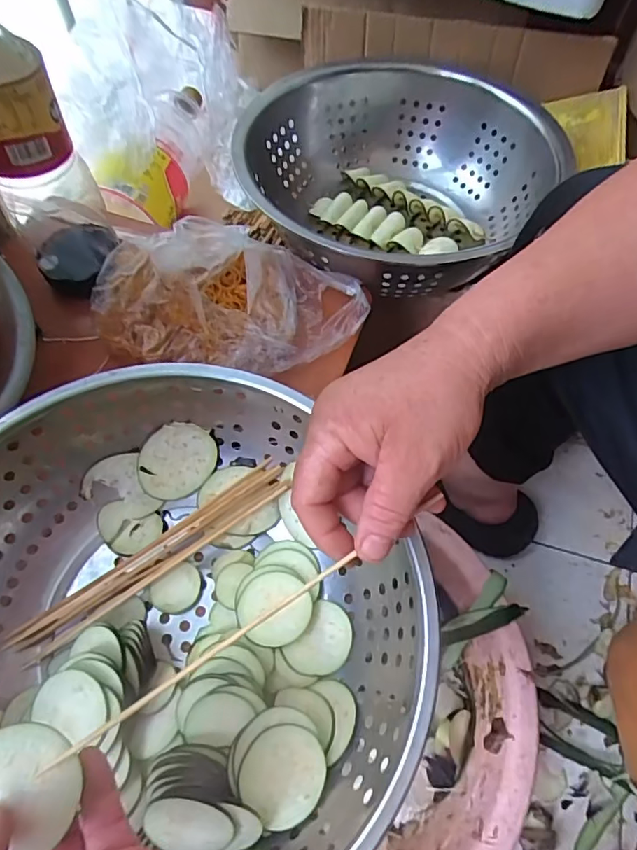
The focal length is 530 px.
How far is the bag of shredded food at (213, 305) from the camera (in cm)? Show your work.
Edges: (97, 277), (370, 309)
Actual size ≈ 25.5 cm
Size in pixels = √((370 - 97)² + (309 - 277)²) = 275 px
Distance = focal length · actual size / size in pixels = 530 · 25.5 / 275 = 49.1 cm
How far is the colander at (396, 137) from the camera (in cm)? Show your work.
Edges: (234, 170), (577, 170)
Actual size ≈ 39.3 cm
Size in pixels = 577 - 234 = 343 px
Distance = focal length · actual size / size in pixels = 530 · 39.3 / 343 = 60.7 cm
